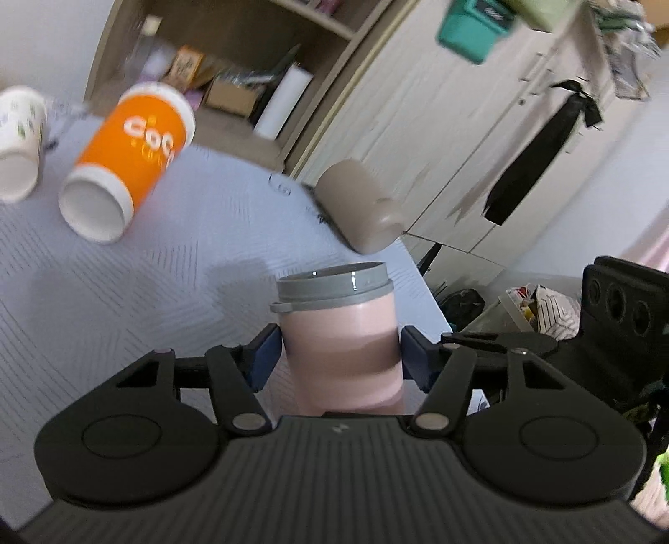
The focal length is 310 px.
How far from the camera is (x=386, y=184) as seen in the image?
0.744 metres

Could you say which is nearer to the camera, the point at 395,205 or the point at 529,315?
the point at 395,205

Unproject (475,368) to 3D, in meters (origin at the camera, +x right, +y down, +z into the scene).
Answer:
(0.042, 0.034, 0.086)

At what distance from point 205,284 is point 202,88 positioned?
646mm

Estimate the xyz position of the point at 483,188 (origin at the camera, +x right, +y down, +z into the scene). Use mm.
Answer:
(436, -214, 857)

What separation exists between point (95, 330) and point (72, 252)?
0.066 metres

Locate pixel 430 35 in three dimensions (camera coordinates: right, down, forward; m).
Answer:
(0.181, -0.443, 0.483)

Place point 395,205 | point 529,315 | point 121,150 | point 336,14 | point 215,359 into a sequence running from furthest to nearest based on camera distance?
point 529,315 → point 336,14 → point 395,205 → point 121,150 → point 215,359

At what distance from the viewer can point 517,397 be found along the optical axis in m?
0.063

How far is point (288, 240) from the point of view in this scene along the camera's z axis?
1.047 feet

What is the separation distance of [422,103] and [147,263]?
617 mm

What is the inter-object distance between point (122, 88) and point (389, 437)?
0.782 meters

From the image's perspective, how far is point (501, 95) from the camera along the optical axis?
0.619 m

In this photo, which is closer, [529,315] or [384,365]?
[384,365]

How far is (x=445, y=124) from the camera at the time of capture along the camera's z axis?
0.654m

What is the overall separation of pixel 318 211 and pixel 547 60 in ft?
2.469

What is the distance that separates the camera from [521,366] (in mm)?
79

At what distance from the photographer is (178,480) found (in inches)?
1.54

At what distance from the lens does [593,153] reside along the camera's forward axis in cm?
92.5

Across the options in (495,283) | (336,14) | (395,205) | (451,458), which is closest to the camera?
(451,458)

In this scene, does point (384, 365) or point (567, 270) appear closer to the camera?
point (384, 365)

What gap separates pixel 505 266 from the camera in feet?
4.412

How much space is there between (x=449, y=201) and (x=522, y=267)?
753mm
